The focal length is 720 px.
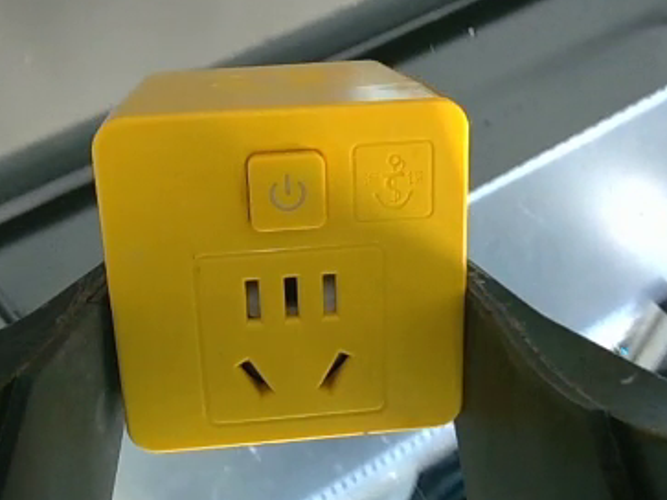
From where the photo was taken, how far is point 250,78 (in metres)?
0.137

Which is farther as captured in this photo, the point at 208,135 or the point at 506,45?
the point at 506,45

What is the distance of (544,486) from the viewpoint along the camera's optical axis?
0.092 m

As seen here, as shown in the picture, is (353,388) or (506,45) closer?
(353,388)

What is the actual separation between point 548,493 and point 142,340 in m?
0.064

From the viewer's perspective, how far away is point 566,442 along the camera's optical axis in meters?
0.084

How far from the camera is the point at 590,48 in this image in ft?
1.219

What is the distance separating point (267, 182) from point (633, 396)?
5.8 centimetres

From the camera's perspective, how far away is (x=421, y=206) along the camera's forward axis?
118 millimetres

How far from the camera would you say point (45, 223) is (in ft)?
0.871

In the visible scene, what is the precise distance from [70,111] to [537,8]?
0.703 ft

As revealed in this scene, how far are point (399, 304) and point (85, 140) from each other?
17.1 centimetres

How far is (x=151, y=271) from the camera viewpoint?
0.374 feet

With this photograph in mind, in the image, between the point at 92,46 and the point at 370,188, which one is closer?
the point at 370,188

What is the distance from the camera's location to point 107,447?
0.120m

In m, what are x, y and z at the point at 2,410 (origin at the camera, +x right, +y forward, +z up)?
(-0.036, 0.077, -0.017)

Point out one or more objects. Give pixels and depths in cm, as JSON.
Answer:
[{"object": "yellow cube adapter", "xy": [285, 280], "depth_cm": 11.8}]

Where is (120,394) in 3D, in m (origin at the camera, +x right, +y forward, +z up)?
(-0.037, 0.126, -0.025)
